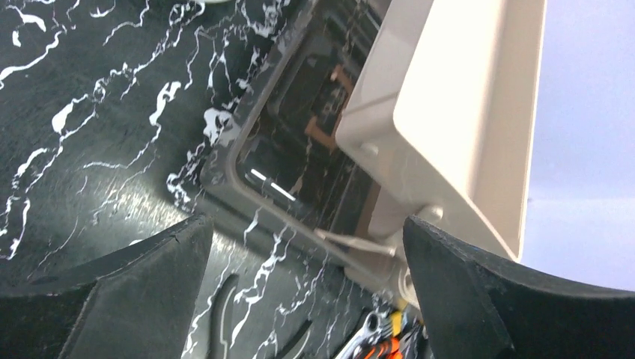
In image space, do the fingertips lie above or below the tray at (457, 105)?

In the frame, the fingertips are below the tray at (457, 105).

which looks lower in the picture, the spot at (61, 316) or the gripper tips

The spot at (61, 316) is lower in the picture.

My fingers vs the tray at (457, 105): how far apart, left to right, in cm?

Best guess: 13.0 centimeters to the right.

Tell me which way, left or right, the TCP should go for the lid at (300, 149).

Left.

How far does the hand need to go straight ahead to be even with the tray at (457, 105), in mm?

The tray at (457, 105): 151 millimeters.

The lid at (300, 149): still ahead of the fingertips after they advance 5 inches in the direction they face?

yes

